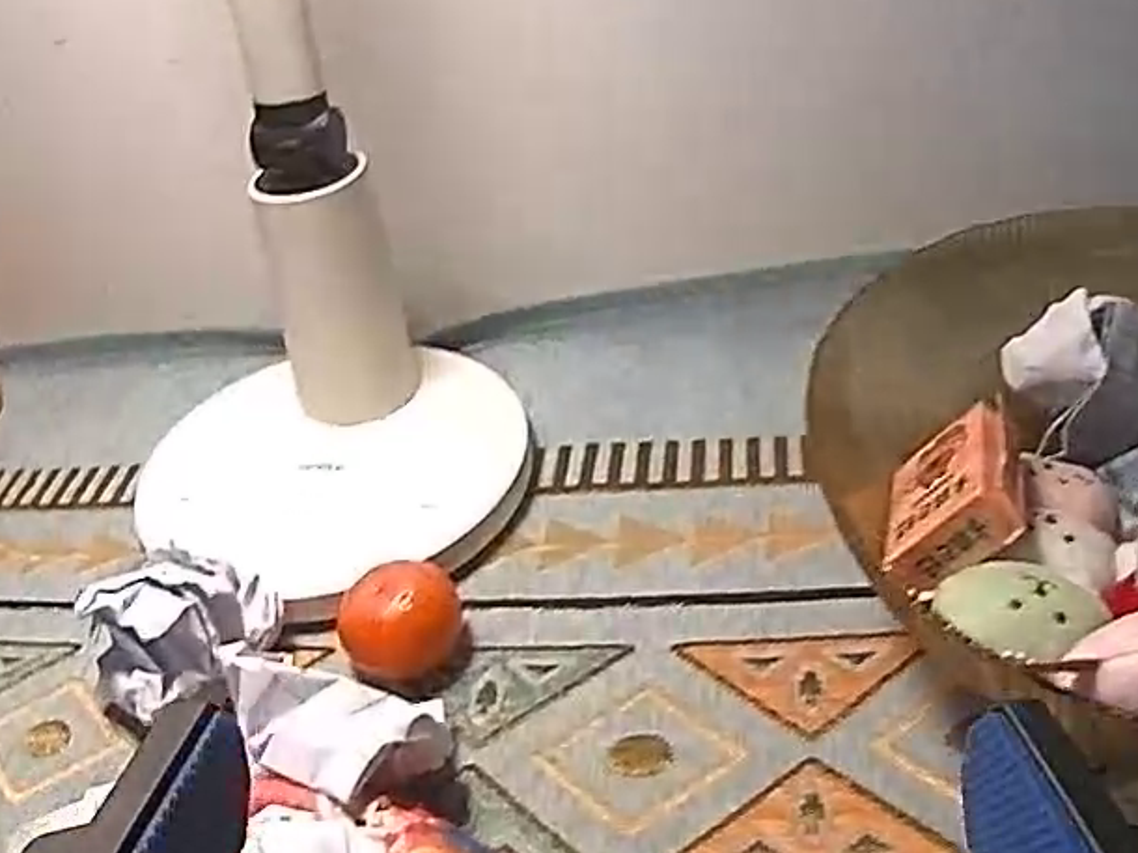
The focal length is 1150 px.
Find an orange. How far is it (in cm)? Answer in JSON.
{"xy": [402, 611], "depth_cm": 35.0}
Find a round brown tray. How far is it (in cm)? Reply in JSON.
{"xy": [911, 349], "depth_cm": 40.3}
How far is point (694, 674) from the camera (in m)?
0.35
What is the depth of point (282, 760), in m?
0.29
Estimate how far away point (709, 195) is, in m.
0.48
